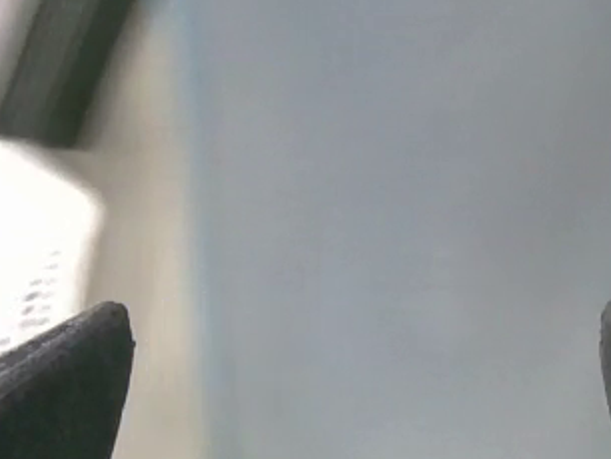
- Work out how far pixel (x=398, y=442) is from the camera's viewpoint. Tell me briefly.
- The z-distance from the camera to pixel (x=398, y=442) is 10.4 in.
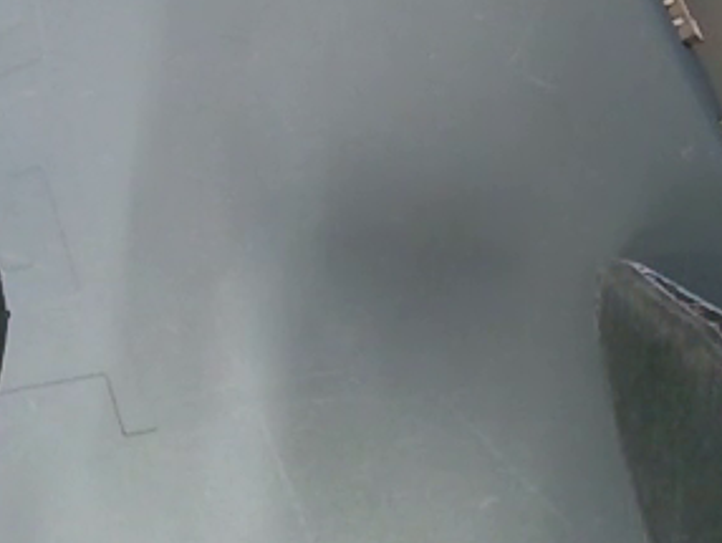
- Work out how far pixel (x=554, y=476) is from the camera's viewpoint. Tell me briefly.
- The z-distance from the camera to pixel (x=554, y=476) is 6.5 in.
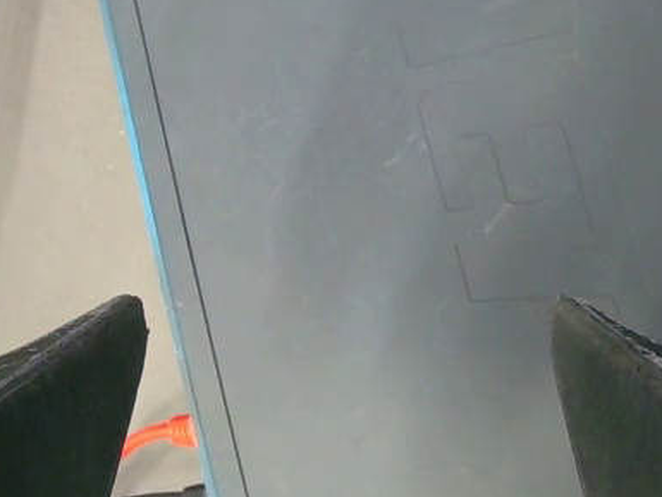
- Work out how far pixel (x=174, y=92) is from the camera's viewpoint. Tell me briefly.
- The z-distance from the camera to pixel (x=174, y=92) is 9.8 in.
